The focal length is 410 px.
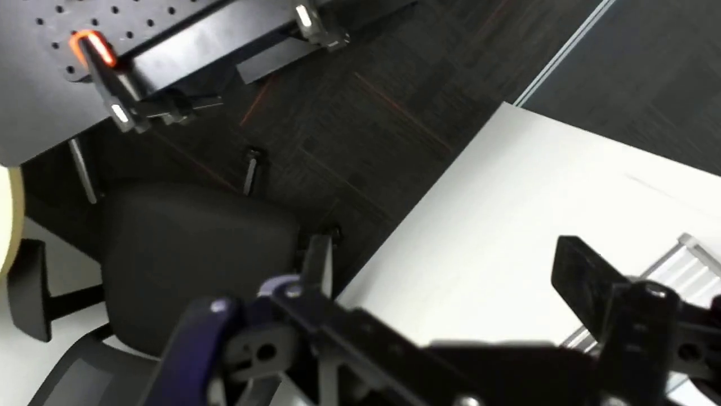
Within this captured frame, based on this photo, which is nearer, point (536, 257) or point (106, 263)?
point (536, 257)

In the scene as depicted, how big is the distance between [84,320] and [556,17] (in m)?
1.605

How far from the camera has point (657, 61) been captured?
3.922 feet

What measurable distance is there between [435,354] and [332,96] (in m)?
1.263

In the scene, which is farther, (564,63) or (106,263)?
(564,63)

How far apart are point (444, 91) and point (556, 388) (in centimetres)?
126.4

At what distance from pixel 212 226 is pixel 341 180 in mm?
537

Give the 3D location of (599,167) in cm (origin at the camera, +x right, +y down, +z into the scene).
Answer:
(33.5, -5.2, 59.0)

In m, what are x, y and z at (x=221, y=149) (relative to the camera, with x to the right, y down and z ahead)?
(-0.469, -0.182, 1.362)

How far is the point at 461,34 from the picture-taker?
1215 millimetres

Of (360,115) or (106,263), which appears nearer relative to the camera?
(106,263)

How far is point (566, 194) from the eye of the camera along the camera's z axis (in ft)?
2.030

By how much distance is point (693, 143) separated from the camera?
1260 millimetres

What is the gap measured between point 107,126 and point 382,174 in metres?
0.913

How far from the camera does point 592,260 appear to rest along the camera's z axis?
0.134 meters

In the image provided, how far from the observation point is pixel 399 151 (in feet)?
4.378

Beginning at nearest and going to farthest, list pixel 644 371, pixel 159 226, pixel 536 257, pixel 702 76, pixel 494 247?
pixel 644 371 < pixel 536 257 < pixel 494 247 < pixel 159 226 < pixel 702 76

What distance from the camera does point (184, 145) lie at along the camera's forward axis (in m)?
1.363

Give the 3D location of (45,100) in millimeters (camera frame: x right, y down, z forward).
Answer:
(-339, -111, 441)

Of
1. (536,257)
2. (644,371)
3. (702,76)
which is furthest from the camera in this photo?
(702,76)

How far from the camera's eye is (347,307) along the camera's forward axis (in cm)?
123.8

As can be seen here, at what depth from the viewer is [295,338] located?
107 millimetres

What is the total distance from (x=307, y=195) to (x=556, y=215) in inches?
36.34
